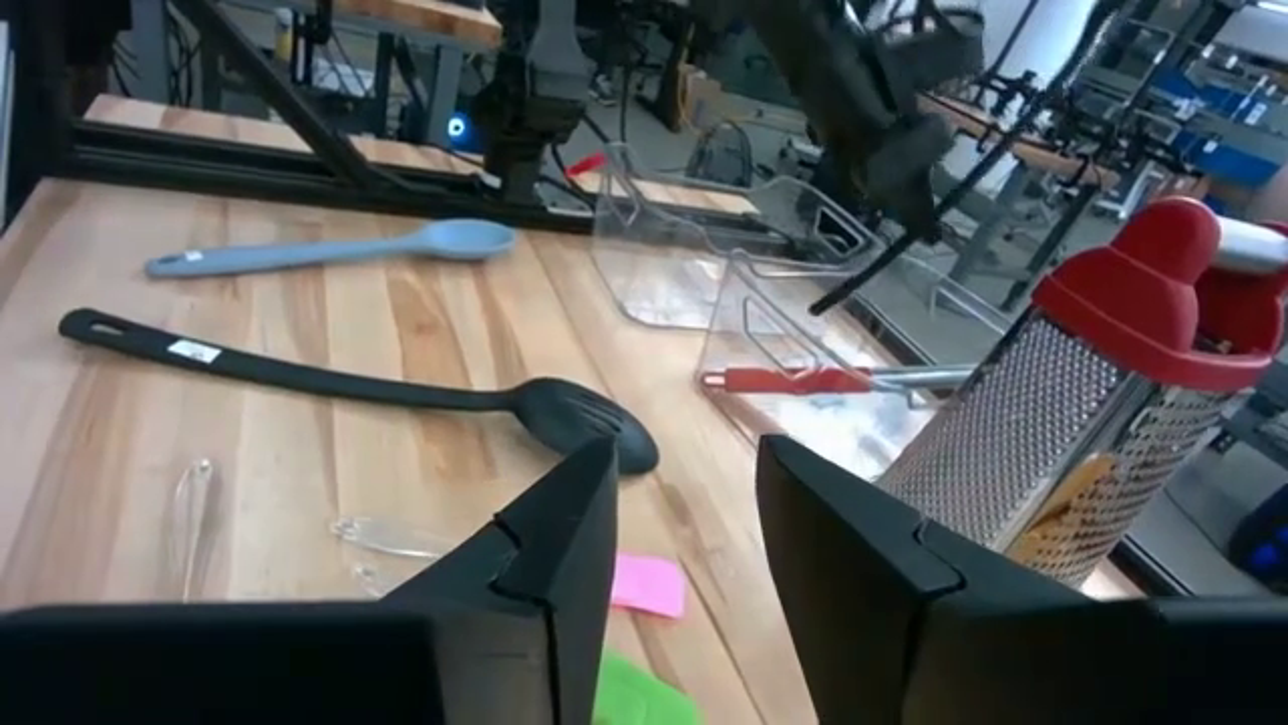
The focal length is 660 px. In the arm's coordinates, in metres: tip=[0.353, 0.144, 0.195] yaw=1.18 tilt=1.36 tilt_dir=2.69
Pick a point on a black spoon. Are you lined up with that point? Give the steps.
Black spoon: pixel (566, 413)
Where the gripper would land if it went straight down: below the picture
Offset right in the picture: about -0.013 m
Offset up in the picture: about 0.241 m
Picture right, in the arm's axes = (cos(yaw), sin(yaw)) = (cos(1.18), sin(1.18)) = (0.381, 0.925)
Picture up, in the arm's axes = (-sin(yaw), cos(yaw)) = (-0.925, 0.381)
Move = offset right * picture right + offset up * picture up = -0.013 * (0.381, 0.925) + 0.241 * (-0.925, 0.381) = (-0.228, 0.080) m
Target = tip + move = (0.353, 0.144) + (-0.228, 0.080) = (0.125, 0.224) m
Length of the move = sqrt((-0.228)^2 + 0.080^2) = 0.242 m
Lined up (within 0.02 m)? 0.242 >= 0.02, so no
